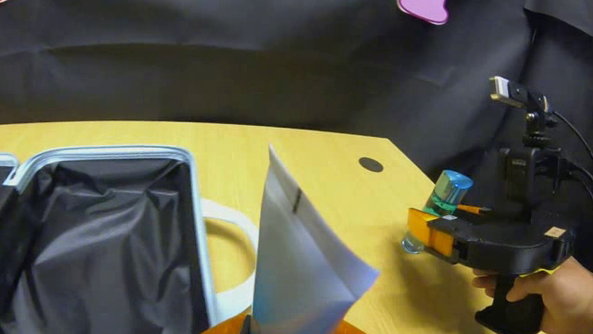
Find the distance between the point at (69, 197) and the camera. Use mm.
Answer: 288
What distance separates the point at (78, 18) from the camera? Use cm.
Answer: 33.4
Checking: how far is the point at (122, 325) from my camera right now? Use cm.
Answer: 18.8
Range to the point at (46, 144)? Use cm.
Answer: 37.8
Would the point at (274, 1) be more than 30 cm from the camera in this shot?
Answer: yes
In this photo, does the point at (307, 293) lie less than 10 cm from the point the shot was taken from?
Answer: yes
